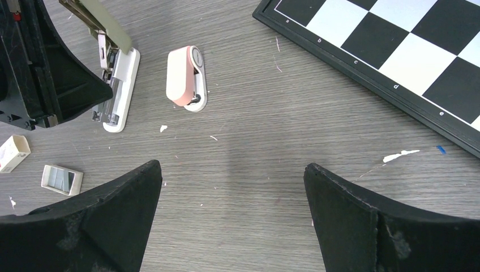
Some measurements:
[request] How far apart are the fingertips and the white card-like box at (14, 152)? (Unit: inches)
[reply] ~14.4 inches
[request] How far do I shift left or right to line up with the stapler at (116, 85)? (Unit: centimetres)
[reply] 13.6 centimetres left
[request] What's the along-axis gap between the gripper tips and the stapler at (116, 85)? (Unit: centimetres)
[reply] ~14.6 centimetres
